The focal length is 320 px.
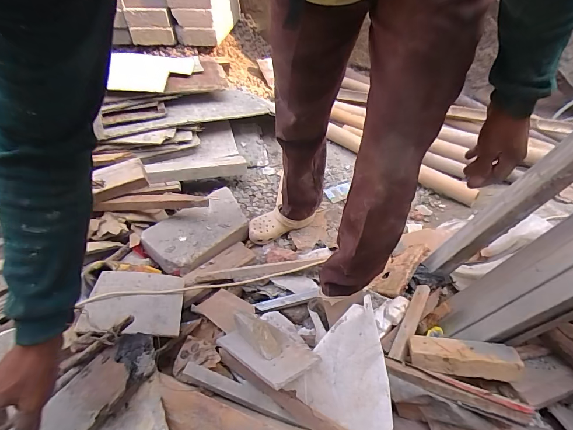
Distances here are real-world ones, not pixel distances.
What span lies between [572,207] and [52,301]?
1.52 metres

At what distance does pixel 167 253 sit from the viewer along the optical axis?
904 mm

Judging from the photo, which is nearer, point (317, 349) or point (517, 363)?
point (317, 349)

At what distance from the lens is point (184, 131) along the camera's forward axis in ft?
3.92

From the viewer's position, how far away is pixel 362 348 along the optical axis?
21.08 inches

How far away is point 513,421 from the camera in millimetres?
501

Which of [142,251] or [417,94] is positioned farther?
[142,251]

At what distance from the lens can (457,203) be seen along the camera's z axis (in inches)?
47.48

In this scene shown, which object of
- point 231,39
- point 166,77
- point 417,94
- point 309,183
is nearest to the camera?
point 417,94

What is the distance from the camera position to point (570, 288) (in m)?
0.51

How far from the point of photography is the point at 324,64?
0.60 m

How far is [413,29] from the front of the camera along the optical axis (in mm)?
418

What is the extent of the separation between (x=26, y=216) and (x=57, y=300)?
102mm

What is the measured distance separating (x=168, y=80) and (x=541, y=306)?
4.147ft

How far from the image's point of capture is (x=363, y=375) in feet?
1.81

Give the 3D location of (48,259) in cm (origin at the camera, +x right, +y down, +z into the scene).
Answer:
(-26.6, 5.0, 36.4)

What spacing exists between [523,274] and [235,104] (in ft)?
3.60

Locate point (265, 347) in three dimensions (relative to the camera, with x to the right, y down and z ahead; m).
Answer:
(-0.036, 0.230, 0.565)

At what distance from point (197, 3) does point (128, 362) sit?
4.278 feet

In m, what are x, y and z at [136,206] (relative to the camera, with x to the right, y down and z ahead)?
(-0.455, -0.026, 0.984)

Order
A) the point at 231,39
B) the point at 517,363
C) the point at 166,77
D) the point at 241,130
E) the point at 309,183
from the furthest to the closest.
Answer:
the point at 231,39
the point at 241,130
the point at 166,77
the point at 309,183
the point at 517,363

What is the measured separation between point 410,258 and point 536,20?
619mm

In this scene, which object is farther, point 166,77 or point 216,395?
point 166,77
